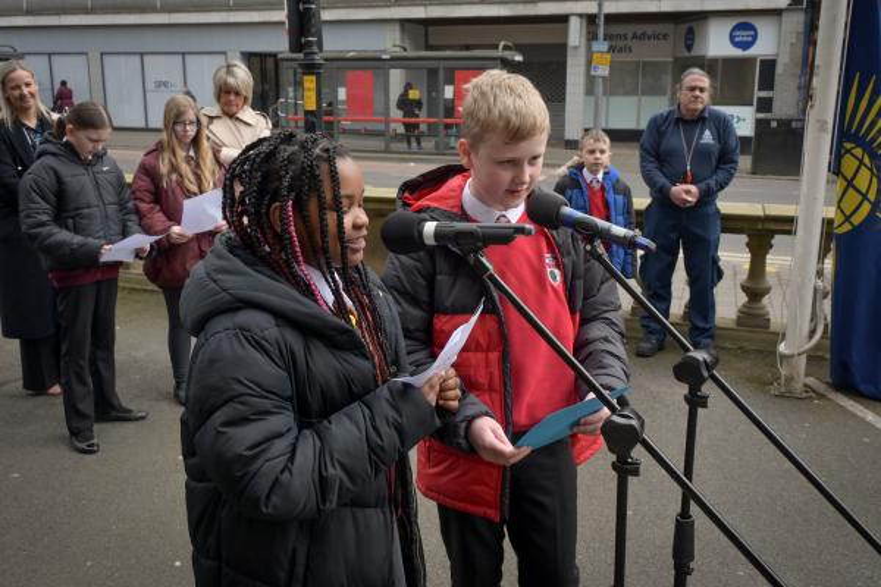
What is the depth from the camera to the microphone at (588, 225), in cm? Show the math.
Edges: (530, 193), (652, 251)
Actual span across the view ≈ 34.2 cm
Apparent span = √((652 - 530)² + (251 - 193)²) = 135 px
Focal length ≈ 820 px
Distance from the camera = focal length · actual span / apparent span = 820 · 34.2 / 135 = 207.7 cm
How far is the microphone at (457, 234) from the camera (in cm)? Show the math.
Edges: (380, 231), (534, 231)
Actual span across the view ≈ 34.9 cm
Apparent span = 534 - 380 = 154 px
Distance from the camera = focal length · actual span / apparent span = 820 · 34.9 / 154 = 185.8 cm
